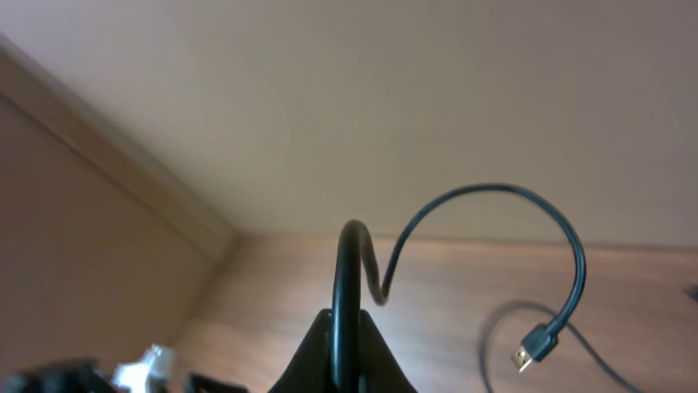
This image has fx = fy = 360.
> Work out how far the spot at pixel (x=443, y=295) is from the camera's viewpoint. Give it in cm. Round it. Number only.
64
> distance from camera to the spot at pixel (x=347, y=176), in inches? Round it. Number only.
26
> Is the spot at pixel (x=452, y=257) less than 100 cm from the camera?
Yep.
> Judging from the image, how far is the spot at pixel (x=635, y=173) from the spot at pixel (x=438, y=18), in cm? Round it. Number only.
31
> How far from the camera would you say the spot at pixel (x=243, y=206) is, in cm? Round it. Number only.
94
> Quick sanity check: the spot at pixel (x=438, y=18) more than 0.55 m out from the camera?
Nope.
